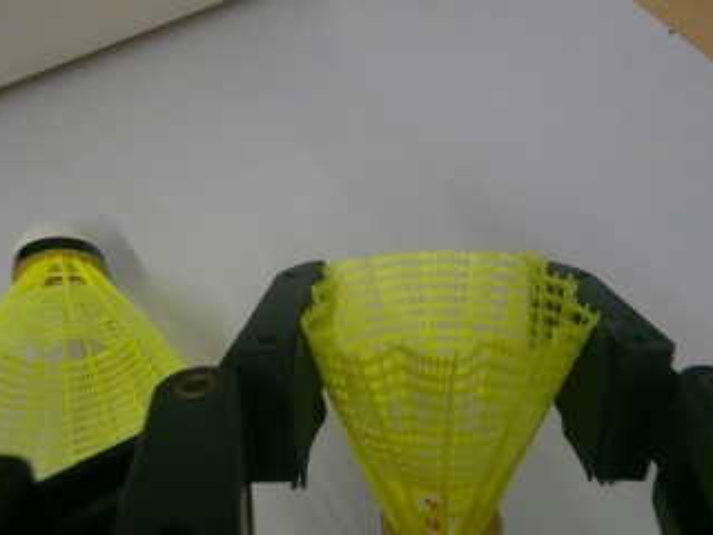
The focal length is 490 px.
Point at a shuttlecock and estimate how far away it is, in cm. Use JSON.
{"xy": [446, 328], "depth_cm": 9.5}
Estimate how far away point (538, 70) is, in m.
0.22
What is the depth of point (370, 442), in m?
0.08
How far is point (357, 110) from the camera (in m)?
0.21
